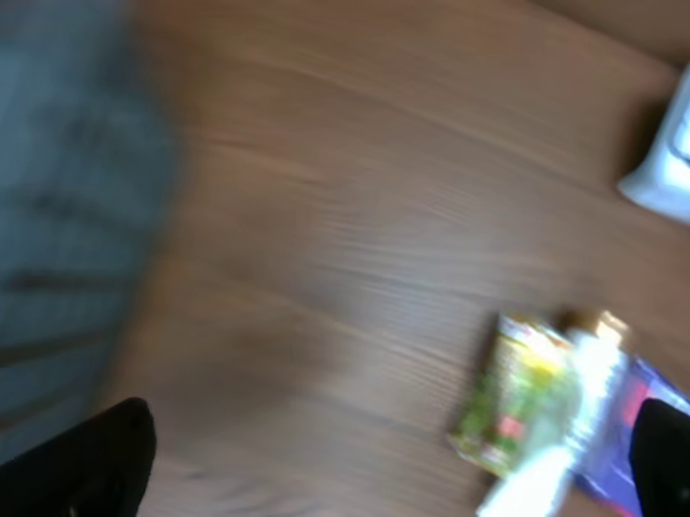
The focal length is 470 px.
The gripper is lined up with the crinkled purple foil snack packet at pixel (x=604, y=473) once it moves 190 mm right and 269 mm down.
The axial distance from the jaws to the crinkled purple foil snack packet at pixel (x=604, y=473) is 208 mm.
